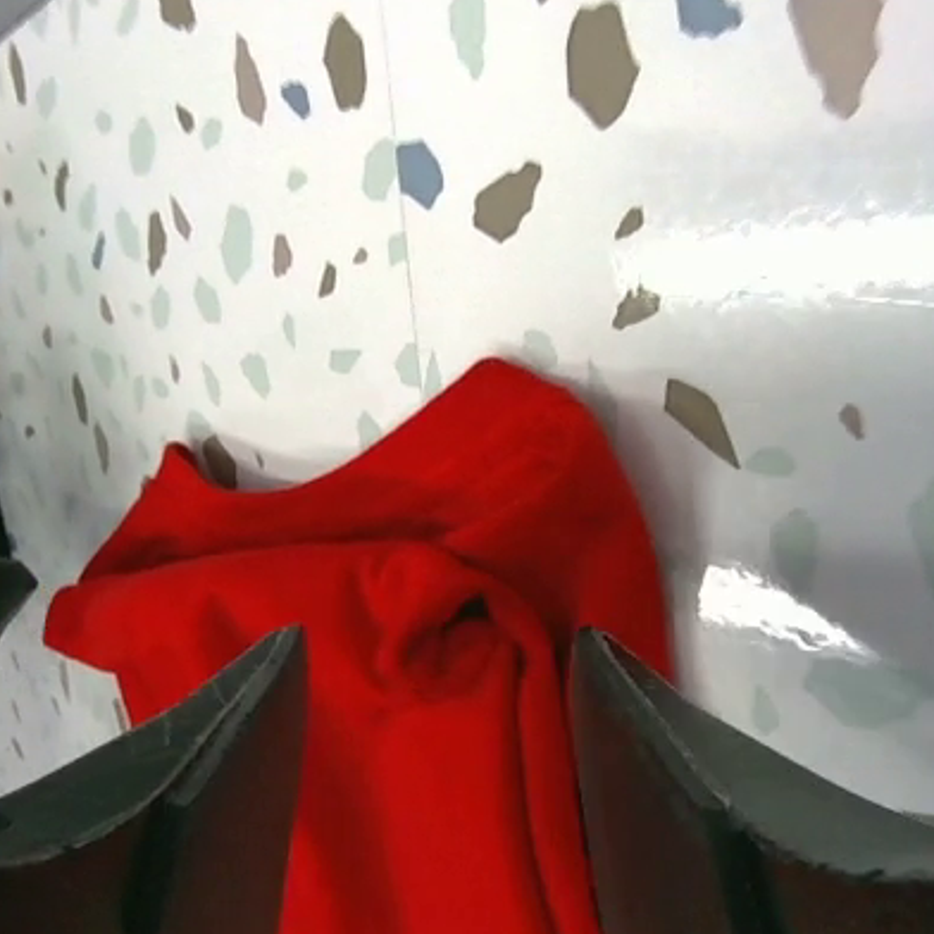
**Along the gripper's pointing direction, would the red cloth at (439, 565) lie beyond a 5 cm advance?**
No.

